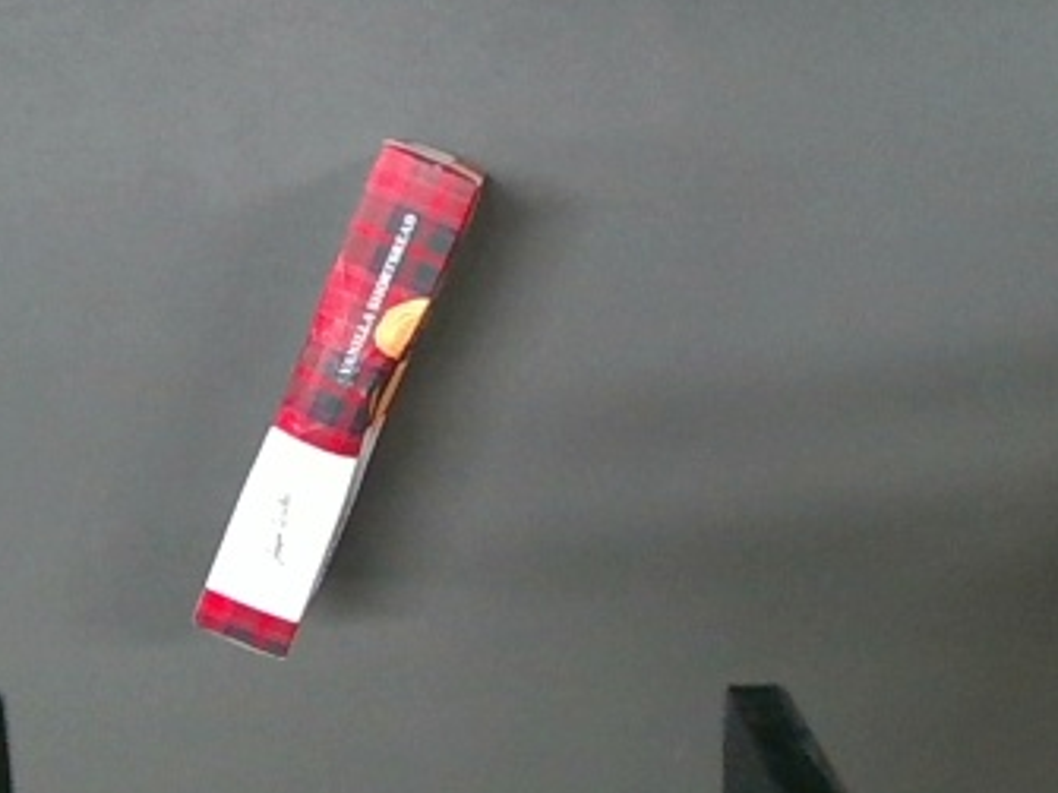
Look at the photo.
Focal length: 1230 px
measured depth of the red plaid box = 48 centimetres.
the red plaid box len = 22 centimetres.
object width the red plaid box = 4 centimetres.
